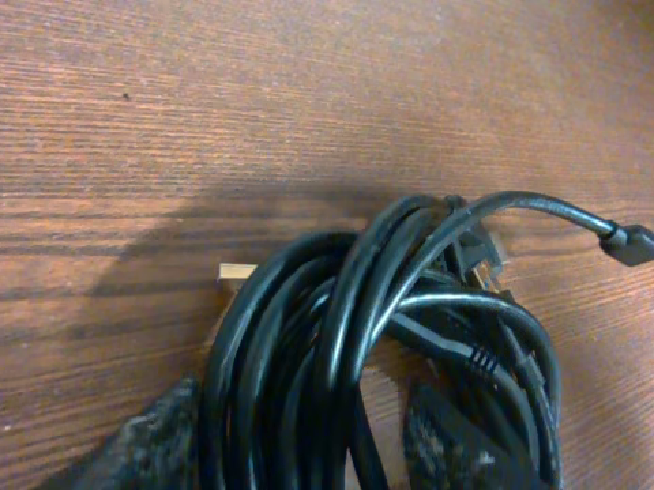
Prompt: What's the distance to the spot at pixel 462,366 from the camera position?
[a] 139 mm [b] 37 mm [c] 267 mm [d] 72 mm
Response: [a] 139 mm

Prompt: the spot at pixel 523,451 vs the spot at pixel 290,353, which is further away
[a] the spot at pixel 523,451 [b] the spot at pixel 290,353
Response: [a] the spot at pixel 523,451

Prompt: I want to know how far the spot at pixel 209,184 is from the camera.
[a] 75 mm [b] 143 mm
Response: [b] 143 mm

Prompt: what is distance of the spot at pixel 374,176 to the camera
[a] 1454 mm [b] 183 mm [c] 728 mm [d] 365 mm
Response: [b] 183 mm

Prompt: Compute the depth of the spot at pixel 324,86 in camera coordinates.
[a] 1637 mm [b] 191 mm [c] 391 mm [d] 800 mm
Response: [b] 191 mm

